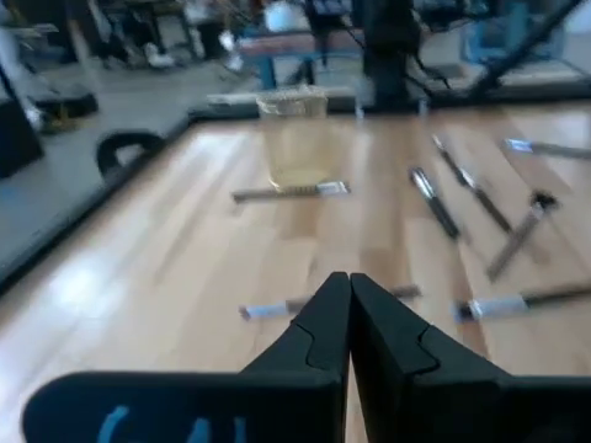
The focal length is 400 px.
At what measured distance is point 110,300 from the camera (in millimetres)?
364

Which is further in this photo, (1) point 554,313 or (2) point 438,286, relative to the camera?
(2) point 438,286

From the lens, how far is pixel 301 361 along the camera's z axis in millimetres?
60

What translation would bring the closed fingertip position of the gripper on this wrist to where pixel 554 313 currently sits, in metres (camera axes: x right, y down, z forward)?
(0.172, 0.047, 0.169)

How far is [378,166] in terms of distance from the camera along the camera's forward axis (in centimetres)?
52.7

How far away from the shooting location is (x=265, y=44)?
163.3 cm

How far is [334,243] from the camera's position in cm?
39.3

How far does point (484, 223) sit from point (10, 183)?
3.421m

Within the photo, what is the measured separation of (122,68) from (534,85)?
16.846ft

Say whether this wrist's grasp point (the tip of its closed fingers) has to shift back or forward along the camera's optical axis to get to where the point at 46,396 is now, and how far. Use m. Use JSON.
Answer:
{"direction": "back", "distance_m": 0.073}

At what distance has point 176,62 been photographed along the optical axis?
4.919 meters

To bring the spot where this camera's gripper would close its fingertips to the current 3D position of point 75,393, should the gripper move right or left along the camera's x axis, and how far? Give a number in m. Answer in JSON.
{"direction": "left", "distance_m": 0.035}

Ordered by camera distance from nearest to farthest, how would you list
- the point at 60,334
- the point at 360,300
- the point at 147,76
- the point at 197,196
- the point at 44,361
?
1. the point at 360,300
2. the point at 44,361
3. the point at 60,334
4. the point at 197,196
5. the point at 147,76

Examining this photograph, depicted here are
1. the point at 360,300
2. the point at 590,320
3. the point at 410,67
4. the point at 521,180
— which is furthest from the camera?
the point at 410,67

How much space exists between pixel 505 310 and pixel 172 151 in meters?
0.562

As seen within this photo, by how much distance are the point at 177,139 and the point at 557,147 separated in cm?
60.0

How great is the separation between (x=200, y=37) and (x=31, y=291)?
5.068m

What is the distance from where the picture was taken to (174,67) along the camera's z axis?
4.928 metres

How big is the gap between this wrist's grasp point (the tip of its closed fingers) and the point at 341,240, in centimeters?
28.7

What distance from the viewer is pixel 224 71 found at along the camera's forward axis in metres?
4.729

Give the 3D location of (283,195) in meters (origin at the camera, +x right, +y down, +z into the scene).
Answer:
(-0.014, -0.033, 0.494)

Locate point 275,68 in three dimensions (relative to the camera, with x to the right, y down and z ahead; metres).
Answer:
(-0.083, -0.647, 1.693)

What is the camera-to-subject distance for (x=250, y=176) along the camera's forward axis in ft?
1.817

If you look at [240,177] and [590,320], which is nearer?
[590,320]

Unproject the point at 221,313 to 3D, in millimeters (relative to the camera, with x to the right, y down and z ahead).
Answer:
(-61, 75, 331)

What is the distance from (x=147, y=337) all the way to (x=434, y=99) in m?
0.585

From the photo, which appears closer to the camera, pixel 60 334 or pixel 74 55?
pixel 60 334
